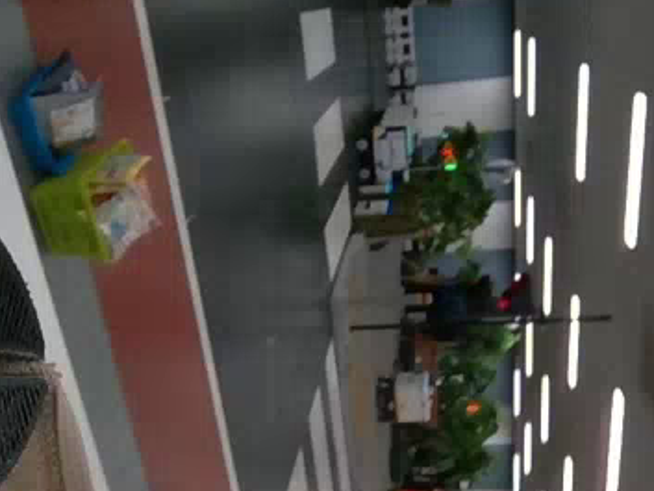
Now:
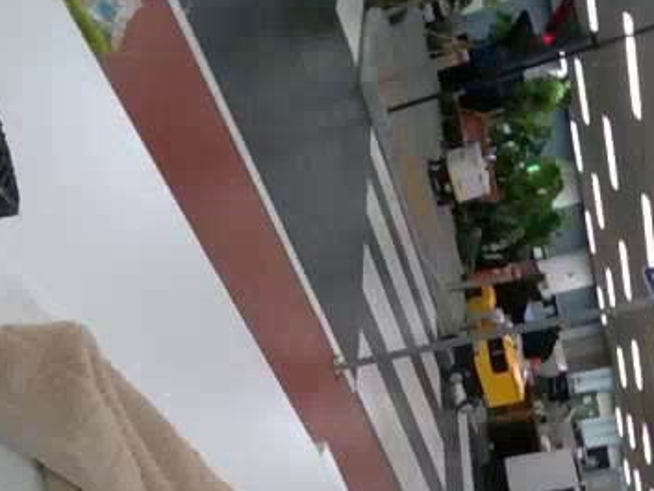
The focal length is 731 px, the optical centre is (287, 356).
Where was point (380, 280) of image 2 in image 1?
[307, 485]
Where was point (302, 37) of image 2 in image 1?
[287, 248]
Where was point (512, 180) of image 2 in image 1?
[452, 412]
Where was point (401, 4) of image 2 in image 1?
[383, 236]
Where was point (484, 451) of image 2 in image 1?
out of view
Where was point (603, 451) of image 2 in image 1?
out of view
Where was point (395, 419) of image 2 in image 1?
out of view
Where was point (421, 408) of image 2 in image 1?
out of view
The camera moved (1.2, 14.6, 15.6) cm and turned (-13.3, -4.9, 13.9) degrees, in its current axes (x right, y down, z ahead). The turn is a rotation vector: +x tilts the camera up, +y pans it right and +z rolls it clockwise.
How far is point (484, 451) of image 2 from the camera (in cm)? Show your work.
Match in image 1: out of view, so can't triangulate
Depth by eye ≈ 893.9 cm
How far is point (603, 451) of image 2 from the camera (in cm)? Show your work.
Match in image 1: out of view, so can't triangulate
Depth by eye ≈ 988.4 cm
